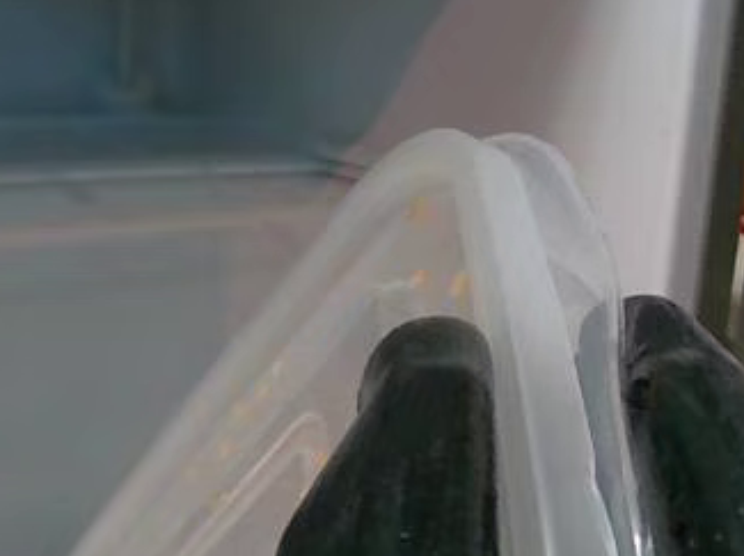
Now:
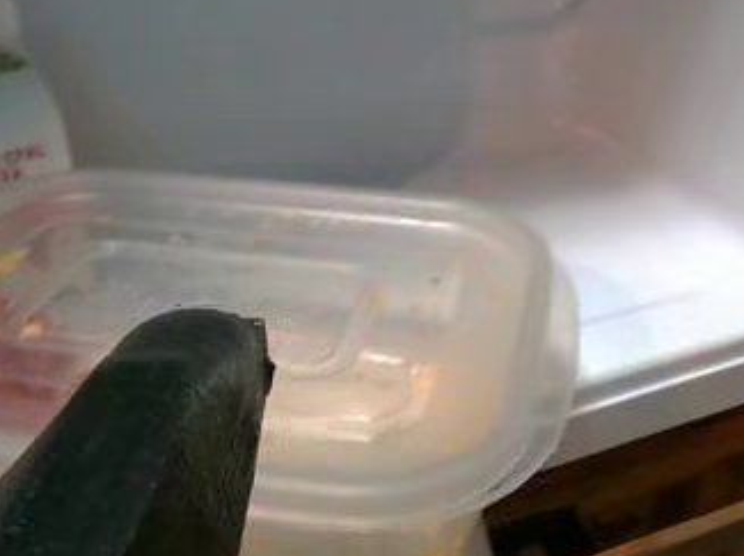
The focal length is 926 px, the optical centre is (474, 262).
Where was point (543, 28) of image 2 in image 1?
hidden
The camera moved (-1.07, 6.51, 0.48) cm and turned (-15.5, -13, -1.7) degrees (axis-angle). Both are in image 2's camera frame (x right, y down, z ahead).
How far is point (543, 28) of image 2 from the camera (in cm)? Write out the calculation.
Match in image 1: hidden, so can't triangulate
Depth by eye ≈ 46.9 cm
